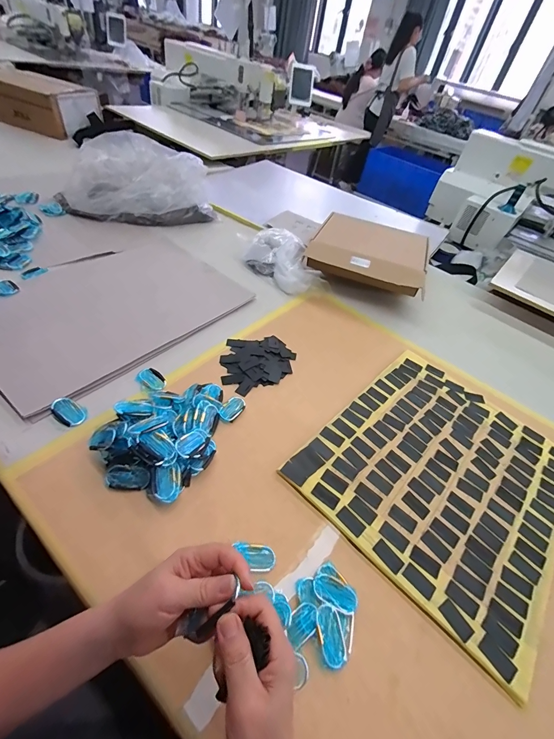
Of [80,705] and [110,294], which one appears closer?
[80,705]

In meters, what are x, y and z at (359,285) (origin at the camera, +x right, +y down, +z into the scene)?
(0.237, -0.243, 0.950)

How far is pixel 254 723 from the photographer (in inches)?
9.73

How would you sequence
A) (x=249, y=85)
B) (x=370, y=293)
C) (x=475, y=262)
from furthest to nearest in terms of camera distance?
(x=249, y=85) > (x=475, y=262) > (x=370, y=293)

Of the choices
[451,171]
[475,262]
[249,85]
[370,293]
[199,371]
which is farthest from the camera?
[249,85]

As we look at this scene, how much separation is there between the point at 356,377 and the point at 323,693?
1.646 feet

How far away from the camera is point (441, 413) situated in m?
0.675

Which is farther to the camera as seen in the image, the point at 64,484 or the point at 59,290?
the point at 59,290

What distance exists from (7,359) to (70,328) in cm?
13.7

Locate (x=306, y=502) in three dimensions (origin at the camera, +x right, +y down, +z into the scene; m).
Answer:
(0.046, 0.204, 0.502)

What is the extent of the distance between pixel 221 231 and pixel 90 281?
0.458 metres

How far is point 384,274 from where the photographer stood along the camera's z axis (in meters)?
0.861

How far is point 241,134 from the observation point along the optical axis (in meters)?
1.878

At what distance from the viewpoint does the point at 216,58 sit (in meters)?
1.750

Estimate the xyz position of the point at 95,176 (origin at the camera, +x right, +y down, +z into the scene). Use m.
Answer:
(-0.506, -0.537, 0.915)

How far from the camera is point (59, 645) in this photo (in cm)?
29.0

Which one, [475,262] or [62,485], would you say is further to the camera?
[475,262]

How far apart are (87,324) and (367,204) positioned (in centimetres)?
117.9

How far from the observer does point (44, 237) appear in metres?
0.864

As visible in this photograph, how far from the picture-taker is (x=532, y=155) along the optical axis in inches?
49.07

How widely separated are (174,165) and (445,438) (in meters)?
1.046

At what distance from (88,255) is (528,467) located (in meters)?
1.092

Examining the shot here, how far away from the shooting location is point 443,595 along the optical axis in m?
0.439
